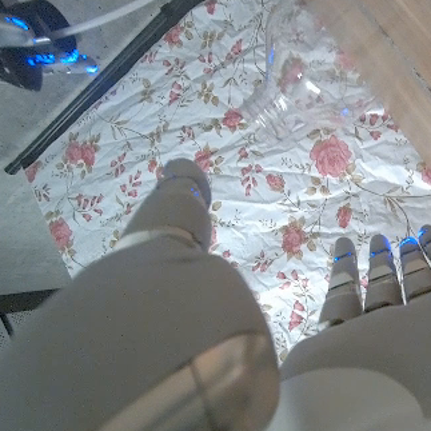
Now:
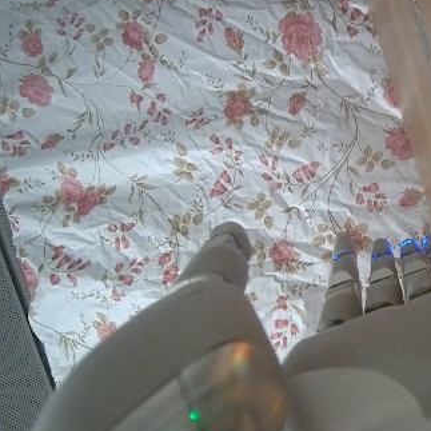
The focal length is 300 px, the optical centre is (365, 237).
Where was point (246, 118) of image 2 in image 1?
[302, 246]
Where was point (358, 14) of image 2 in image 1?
[375, 118]
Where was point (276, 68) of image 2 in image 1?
[317, 192]
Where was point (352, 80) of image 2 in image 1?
[388, 176]
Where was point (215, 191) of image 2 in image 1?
[293, 324]
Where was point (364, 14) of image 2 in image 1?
[381, 115]
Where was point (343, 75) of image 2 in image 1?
[378, 175]
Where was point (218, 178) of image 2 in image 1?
[292, 310]
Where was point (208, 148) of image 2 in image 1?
[277, 286]
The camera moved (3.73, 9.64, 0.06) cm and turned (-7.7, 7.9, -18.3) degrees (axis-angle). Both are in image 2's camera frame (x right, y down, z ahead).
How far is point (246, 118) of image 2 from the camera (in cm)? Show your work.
In image 1: (302, 246)
Lens distortion: small, but non-square pixels can throw off triangulation
Depth ~ 57.9 cm
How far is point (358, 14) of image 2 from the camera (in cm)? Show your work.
In image 1: (375, 118)
Lens distortion: small, but non-square pixels can throw off triangulation
Depth ~ 56.6 cm
